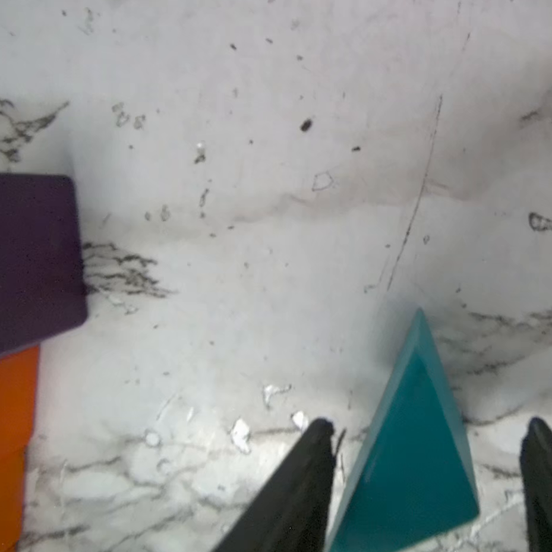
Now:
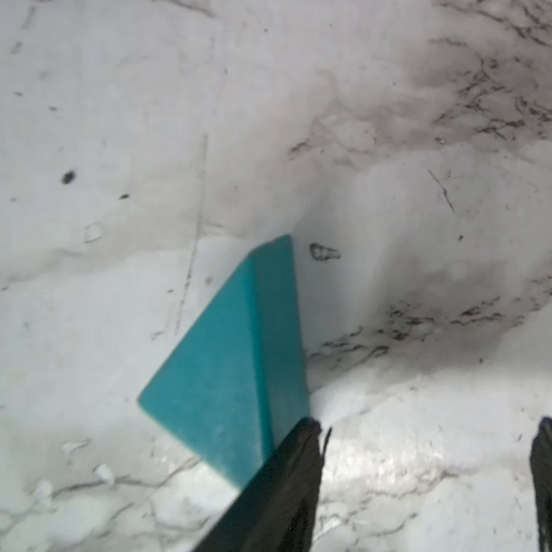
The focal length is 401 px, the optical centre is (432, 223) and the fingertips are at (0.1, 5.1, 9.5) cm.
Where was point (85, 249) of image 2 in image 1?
[311, 197]
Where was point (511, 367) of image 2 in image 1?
out of view
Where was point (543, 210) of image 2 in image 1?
out of view
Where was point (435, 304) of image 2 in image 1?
out of view
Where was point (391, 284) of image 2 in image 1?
out of view
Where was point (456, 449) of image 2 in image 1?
out of view
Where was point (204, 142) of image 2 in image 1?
[439, 103]
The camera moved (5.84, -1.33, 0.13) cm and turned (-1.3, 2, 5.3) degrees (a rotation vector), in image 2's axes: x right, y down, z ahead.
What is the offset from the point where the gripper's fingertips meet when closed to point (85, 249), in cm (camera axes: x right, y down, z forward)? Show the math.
Match in image 1: (311, 197)
Lens distortion: small
With the camera's turn undone = (311, 197) rotated by (1.3, -2, -5.3) degrees = (293, 200)
Shift in x = 293 - 85 = 208 px
Pixels from centre = 293 - 432 = -139 px
Depth = (focal length · move right - pixels from centre · move ahead) / shift = (401 · 5.84 - (-139) · 0.13) / 208 = (2341.84 - (-18.07)) / 208 = 2359.91 / 208 = 11.3 cm
Right of the camera = (x - centre x) · depth / focal length = (85 - 432) · 11.3 / 401 = -9.8 cm
Down from the camera = (y - centre y) · depth / focal length = (249 - 223) · 11.3 / 401 = 0.7 cm
From the fingertips = (right, down, depth) - fingertips = (-9.8, 0.7, 11.3) - (0.1, 5.1, 9.5) = (-9.9, -4.4, 1.8) cm
Would the fingertips close on that exact spot? no
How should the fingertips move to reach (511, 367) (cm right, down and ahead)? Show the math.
Match in image 1: out of view, so can't triangulate
Depth ≈ 11.9 cm
Right of the camera ≈ 2.4 cm
Down from the camera ≈ 4.0 cm
From the fingertips = (right, down, depth) - fingertips = (2.4, 4.0, 11.9) - (0.1, 5.1, 9.5) = (2.3, -1.1, 2.4) cm
Would the fingertips close on that exact spot? no
